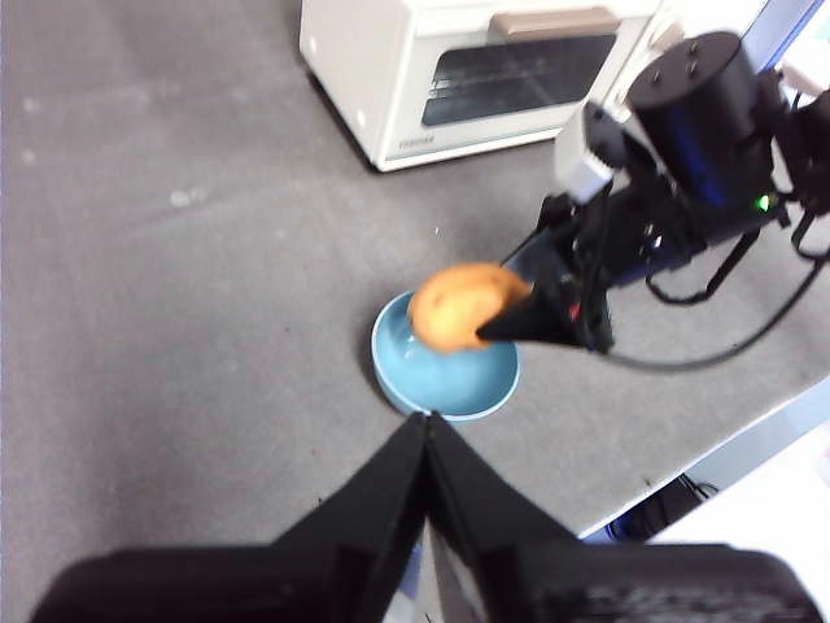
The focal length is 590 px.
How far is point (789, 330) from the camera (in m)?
0.644
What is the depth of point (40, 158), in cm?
54.0
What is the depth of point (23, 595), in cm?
35.7
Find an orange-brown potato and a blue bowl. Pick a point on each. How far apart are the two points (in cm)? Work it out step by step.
Orange-brown potato: at (459, 297), depth ≈ 42.5 cm
Blue bowl: at (464, 383), depth ≈ 49.5 cm
Difference in the image plane ≈ 7.1 cm
Depth difference = 49.5 - 42.5 = 7.0 cm
Straight-line distance = √(difference in the image plane² + depth difference²) = √(7.1² + 7.0²) = 10.0 cm
